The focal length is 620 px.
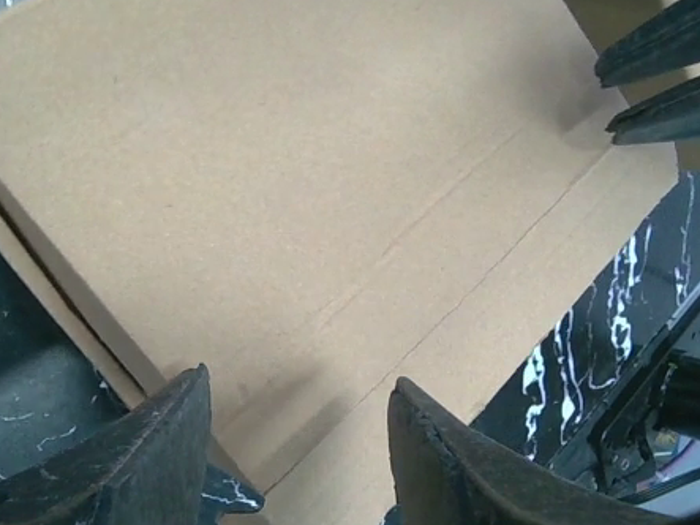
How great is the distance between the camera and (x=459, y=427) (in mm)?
106

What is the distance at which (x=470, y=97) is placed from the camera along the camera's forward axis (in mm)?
201

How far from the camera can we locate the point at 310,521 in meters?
0.153

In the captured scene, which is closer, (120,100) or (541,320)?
(120,100)

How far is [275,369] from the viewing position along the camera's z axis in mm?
156

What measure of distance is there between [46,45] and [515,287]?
0.480ft

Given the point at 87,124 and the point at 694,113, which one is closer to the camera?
the point at 87,124

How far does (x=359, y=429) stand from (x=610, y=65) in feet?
0.453

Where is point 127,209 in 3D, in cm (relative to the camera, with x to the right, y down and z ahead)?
(-5.3, -1.3, 14.6)

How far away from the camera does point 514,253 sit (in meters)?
0.199

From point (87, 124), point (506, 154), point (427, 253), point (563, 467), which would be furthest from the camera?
point (563, 467)

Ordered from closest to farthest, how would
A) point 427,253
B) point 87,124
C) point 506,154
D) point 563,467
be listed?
point 87,124
point 427,253
point 506,154
point 563,467

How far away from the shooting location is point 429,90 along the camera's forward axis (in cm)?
19.4

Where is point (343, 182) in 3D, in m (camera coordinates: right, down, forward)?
(-0.002, -0.022, 0.175)

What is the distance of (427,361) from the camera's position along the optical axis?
17.7 centimetres

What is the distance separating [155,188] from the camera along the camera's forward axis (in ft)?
0.493

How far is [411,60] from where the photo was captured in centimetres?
19.3

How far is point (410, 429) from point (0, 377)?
134 mm

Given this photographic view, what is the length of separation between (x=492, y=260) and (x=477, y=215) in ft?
0.047

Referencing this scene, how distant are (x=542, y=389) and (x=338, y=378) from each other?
0.269m

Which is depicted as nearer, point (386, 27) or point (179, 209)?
point (179, 209)

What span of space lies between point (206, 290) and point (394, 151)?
7.0cm

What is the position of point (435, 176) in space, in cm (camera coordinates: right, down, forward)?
(2.5, -2.5, 19.0)
